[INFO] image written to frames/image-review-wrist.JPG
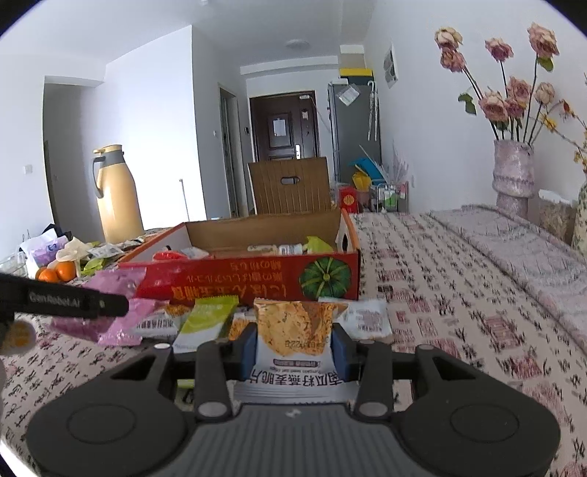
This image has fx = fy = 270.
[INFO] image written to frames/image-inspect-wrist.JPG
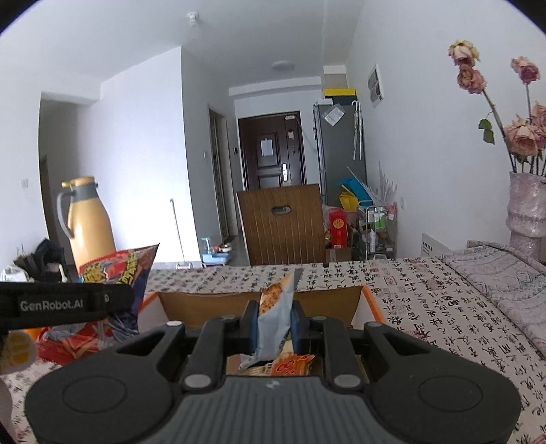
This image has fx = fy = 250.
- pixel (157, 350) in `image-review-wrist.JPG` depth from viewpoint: 8 centimeters
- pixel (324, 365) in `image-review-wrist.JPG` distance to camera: 12 centimeters
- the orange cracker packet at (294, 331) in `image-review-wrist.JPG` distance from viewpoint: 14 centimeters
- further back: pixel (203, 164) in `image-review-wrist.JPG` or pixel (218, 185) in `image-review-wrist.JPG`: pixel (218, 185) in `image-review-wrist.JPG`
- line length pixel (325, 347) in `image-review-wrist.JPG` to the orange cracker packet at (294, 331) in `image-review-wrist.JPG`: 2 centimeters
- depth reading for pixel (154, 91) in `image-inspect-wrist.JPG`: 233 centimeters
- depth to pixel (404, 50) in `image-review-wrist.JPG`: 137 centimeters
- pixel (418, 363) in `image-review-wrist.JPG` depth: 8 centimeters
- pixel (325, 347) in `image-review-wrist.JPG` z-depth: 13 centimeters
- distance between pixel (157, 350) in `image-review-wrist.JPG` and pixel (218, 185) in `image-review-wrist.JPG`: 341 centimeters
